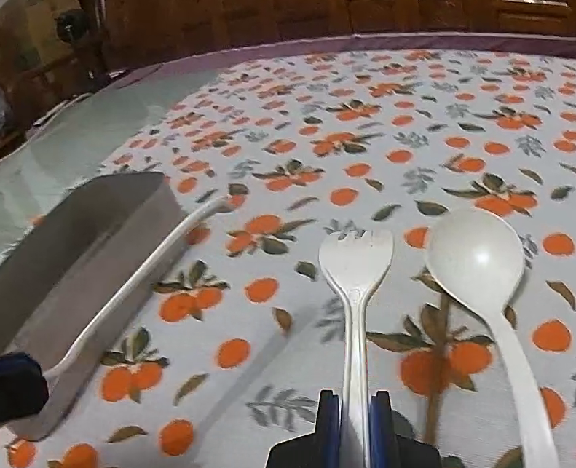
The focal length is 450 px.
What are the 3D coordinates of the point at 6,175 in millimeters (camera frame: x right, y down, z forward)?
(-565, -135, 767)

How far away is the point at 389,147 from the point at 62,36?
185.0cm

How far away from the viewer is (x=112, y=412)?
0.23 meters

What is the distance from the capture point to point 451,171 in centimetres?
33.0

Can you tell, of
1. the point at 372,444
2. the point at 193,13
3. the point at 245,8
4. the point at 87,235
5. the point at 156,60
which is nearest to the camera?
the point at 372,444

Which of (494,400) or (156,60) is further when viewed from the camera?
(156,60)

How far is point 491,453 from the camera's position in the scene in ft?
0.51

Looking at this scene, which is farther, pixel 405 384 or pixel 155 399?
pixel 155 399

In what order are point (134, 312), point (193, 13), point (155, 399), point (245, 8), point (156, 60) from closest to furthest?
point (155, 399)
point (134, 312)
point (245, 8)
point (193, 13)
point (156, 60)

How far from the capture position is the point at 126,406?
0.766 ft

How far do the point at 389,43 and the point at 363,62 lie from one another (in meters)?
0.57

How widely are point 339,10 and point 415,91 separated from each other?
96.1 centimetres

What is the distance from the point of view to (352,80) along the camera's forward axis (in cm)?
55.4

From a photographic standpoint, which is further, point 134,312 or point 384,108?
point 384,108

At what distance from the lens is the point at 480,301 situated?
0.21 m

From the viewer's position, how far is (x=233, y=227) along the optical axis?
345mm

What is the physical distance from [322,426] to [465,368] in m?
0.12

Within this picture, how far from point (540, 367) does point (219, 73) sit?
0.73 metres

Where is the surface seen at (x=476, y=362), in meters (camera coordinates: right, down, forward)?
(0.089, 0.060, 0.194)

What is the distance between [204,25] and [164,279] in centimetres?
153.9

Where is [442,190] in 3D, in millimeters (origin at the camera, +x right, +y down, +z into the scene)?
(111, -34, 313)

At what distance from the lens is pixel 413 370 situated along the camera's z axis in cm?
20.2

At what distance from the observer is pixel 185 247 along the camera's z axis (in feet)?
1.12
